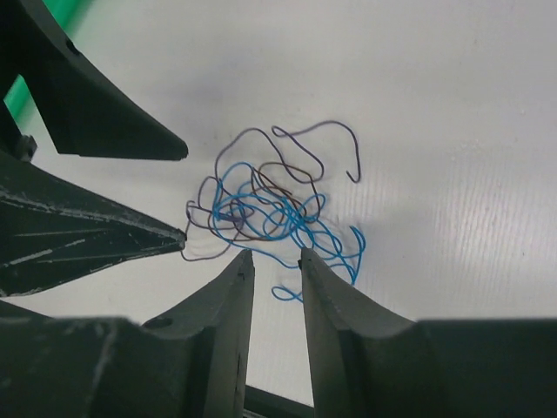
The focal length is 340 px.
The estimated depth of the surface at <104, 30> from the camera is 37.7 cm.
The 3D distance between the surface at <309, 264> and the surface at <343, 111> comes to 19.6 cm.
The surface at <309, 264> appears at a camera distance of 12.1 cm.
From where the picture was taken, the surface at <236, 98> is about 31.7 cm away.
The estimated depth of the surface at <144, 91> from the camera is 35.8 cm.
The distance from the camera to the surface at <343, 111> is 28.1 cm.
